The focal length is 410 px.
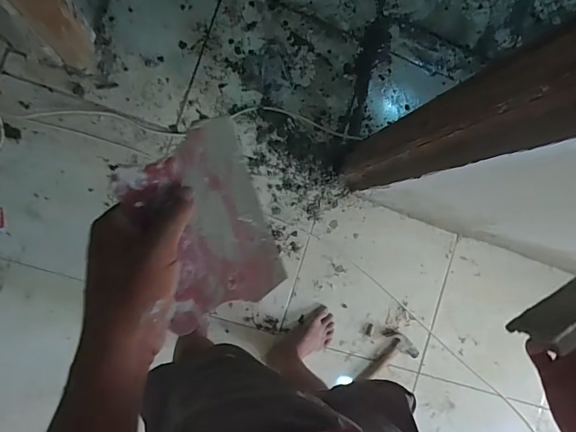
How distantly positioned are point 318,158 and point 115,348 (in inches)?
41.52

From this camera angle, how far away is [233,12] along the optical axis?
47.99 inches

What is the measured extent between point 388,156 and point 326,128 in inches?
16.03

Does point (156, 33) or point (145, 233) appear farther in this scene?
point (156, 33)

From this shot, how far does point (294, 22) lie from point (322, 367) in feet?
3.458

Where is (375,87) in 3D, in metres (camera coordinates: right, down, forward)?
(0.277, -0.405, 1.296)

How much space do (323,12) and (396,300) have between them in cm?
92.2

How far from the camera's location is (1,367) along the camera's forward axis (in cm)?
118.5

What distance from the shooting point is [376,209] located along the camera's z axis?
51.23 inches

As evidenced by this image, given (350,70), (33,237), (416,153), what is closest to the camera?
(416,153)

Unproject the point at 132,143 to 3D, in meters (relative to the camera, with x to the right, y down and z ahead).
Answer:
(-0.440, -0.205, 1.183)

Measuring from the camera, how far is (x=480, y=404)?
4.423 ft

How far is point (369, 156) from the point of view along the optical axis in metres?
1.037

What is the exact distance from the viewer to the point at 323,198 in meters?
1.277

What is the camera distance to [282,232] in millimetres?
1263

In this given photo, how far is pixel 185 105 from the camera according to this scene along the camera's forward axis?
3.976 feet

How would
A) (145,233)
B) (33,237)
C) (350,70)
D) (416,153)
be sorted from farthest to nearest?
(350,70) > (33,237) > (416,153) > (145,233)

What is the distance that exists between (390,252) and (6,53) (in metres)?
1.216

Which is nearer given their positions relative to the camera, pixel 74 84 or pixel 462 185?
pixel 74 84

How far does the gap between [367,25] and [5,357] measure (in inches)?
56.70

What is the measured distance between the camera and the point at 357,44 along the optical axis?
4.211 ft

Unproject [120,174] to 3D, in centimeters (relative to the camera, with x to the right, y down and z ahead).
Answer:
(-12.1, -3.0, 30.3)

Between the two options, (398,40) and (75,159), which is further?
(398,40)
